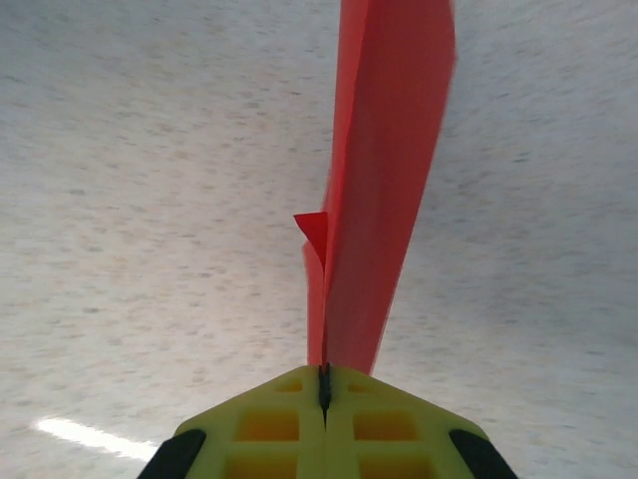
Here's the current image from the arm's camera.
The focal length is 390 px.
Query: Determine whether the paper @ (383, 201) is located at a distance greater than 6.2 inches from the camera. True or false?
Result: true
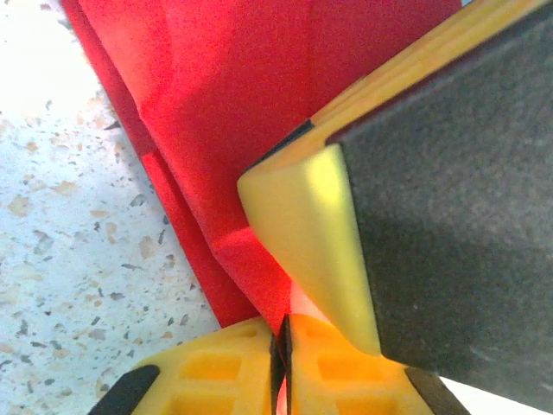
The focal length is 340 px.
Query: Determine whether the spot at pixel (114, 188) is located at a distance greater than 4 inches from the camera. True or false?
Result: false
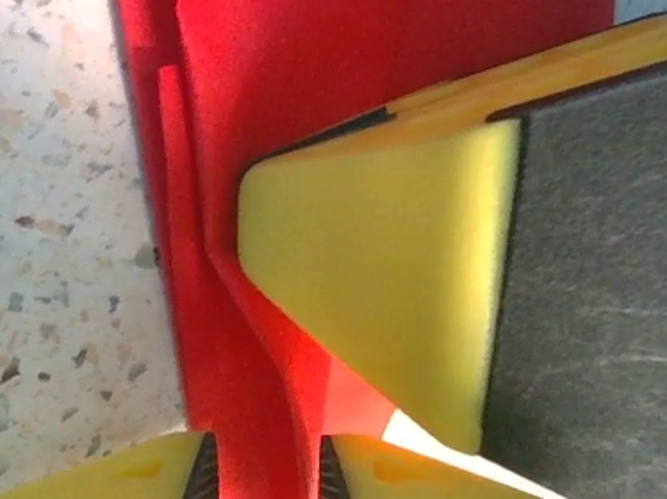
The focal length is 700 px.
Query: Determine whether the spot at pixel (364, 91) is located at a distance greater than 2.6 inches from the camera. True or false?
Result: true
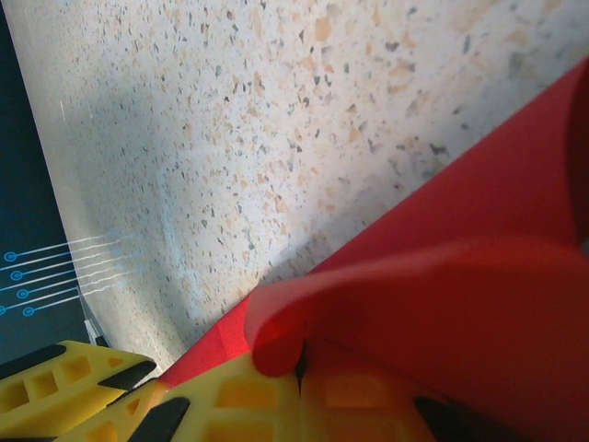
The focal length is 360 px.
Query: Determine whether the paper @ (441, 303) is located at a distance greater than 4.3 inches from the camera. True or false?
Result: false
